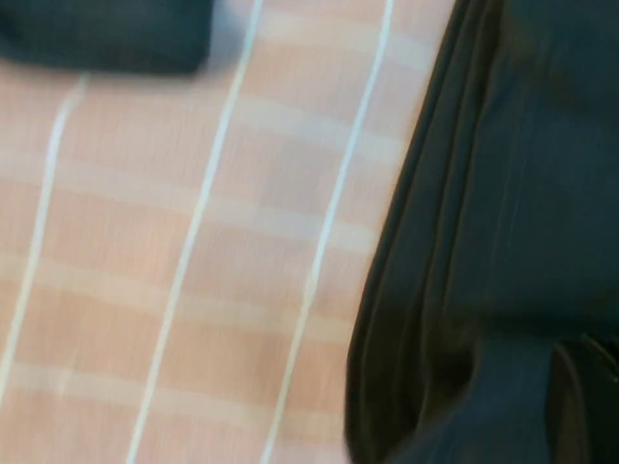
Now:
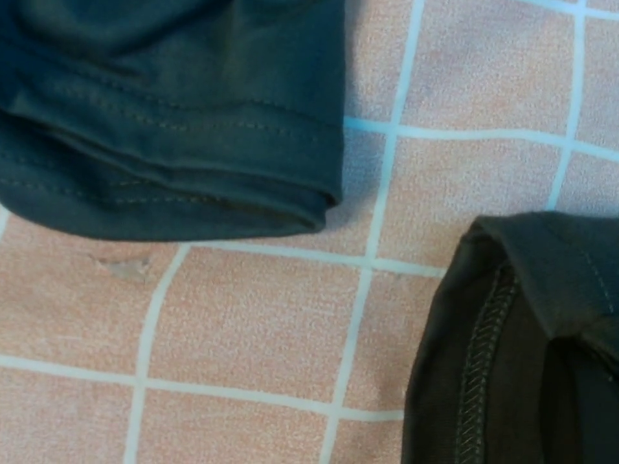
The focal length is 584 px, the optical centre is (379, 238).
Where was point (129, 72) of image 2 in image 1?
out of view
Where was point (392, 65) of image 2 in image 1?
out of view
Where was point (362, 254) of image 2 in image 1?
[224, 96]
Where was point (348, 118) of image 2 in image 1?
out of view
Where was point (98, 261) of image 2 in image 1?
[17, 78]
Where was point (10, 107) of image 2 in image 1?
out of view
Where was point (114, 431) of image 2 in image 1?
[27, 207]
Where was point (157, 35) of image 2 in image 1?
out of view
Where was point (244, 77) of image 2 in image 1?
out of view
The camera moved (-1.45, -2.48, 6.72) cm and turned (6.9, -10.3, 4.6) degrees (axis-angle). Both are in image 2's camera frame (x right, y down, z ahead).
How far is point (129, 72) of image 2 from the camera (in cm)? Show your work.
In image 1: out of view, so can't triangulate
Depth by eye ≈ 14.2 cm
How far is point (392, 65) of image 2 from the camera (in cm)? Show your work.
In image 1: out of view, so can't triangulate
Depth by eye ≈ 14.5 cm
